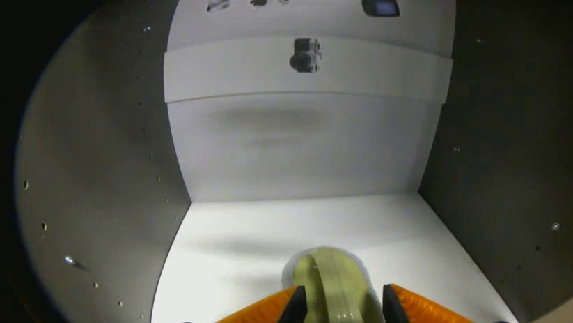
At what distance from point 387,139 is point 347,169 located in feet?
0.23

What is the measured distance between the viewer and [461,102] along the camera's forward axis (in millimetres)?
202

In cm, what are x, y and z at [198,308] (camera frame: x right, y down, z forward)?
(-9.3, 14.4, 15.2)

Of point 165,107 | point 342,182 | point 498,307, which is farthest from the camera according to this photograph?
point 342,182

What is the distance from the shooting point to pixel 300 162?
28.3 centimetres

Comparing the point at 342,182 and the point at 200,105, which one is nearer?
the point at 200,105

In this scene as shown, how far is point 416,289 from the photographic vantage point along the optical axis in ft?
0.48

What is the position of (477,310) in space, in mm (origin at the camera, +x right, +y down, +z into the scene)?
(166, 156, 102)

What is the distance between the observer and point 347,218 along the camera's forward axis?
0.26m

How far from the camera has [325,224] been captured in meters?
0.25

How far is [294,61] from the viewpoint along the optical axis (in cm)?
22.0

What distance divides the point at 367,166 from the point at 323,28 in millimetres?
207

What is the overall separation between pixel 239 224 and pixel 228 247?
41 millimetres

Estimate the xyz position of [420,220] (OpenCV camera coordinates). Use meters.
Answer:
(0.170, 0.085, 0.237)

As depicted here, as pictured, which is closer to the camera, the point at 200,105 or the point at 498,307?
the point at 498,307

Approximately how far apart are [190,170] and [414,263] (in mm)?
299

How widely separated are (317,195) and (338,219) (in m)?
0.06

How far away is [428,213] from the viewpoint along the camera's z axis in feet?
0.82

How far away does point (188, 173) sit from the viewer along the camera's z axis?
0.28 m

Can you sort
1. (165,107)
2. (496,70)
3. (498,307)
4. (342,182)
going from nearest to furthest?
(498,307) < (496,70) < (165,107) < (342,182)

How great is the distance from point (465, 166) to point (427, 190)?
0.09m

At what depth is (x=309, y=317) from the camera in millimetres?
113
